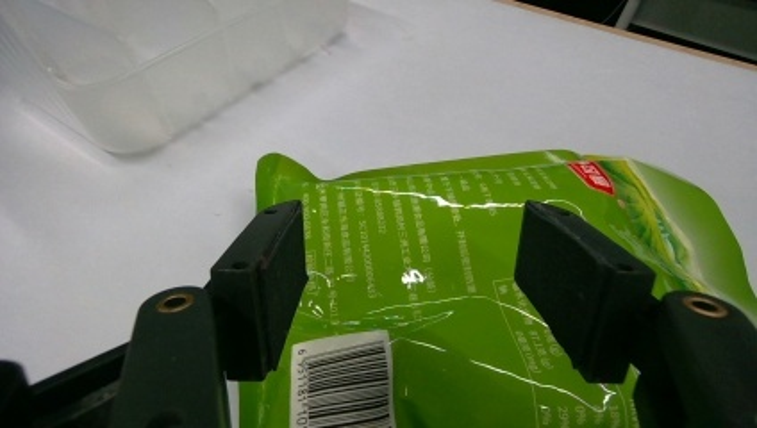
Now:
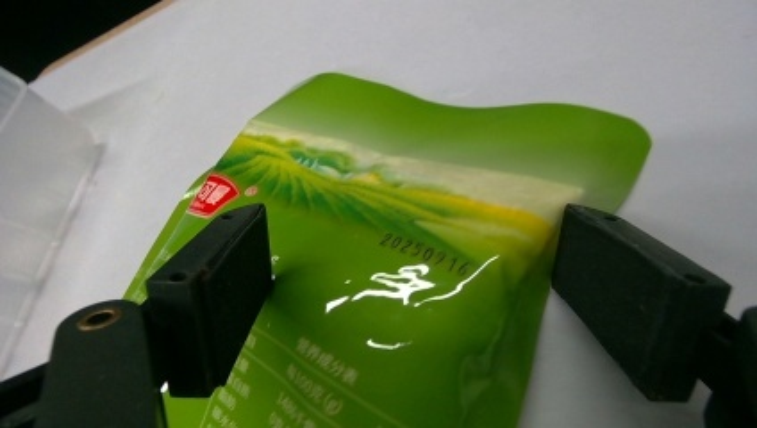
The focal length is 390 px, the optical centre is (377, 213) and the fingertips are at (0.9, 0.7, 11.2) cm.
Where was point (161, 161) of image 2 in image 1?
[400, 78]
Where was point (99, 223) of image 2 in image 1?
[326, 80]
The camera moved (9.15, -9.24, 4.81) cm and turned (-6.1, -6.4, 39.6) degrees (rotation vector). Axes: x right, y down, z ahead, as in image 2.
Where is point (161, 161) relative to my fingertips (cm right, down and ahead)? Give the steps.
Match in image 1: (400, 78)
Lens distortion: small
With the camera's turn undone = (400, 78) rotated by (6.1, 6.4, -39.6) degrees = (333, 35)
Shift in x = 333 - 161 = 172 px
Pixels from centre = 333 - 377 = -44 px
Depth = (focal length * move right - pixels from centre * move ahead) / shift = (390 * 9.15 - (-44) * 4.81) / 172 = (3568.5 - (-211.64)) / 172 = 3780.14 / 172 = 22.0 cm
Right of the camera = (x - centre x) * depth / focal length = (161 - 377) * 22.0 / 390 = -12.2 cm
Down from the camera = (y - centre y) * depth / focal length = (161 - 213) * 22.0 / 390 = -2.9 cm
Offset = (right, down, depth) - fingertips = (-12.2, -2.9, 22.0) - (0.9, 0.7, 11.2) = (-13.1, -3.6, 10.8) cm
Would closing now pinch that exact spot? no
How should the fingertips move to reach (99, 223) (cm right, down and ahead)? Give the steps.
Match in image 1: (326, 80)
Lens distortion: small
With the camera's turn undone = (326, 80) rotated by (6.1, 6.4, -39.6) degrees = (278, 89)
Shift in x = 278 - 99 = 179 px
Pixels from centre = 278 - 377 = -99 px
Depth = (focal length * move right - pixels from centre * move ahead) / shift = (390 * 9.15 - (-99) * 4.81) / 179 = (3568.5 - (-476.19)) / 179 = 4044.69 / 179 = 22.6 cm
Right of the camera: about -16.4 cm
Down from the camera: about 0.6 cm
Offset = (right, down, depth) - fingertips = (-16.4, 0.6, 22.6) - (0.9, 0.7, 11.2) = (-17.3, -0.1, 11.4) cm
Would closing now pinch that exact spot? no
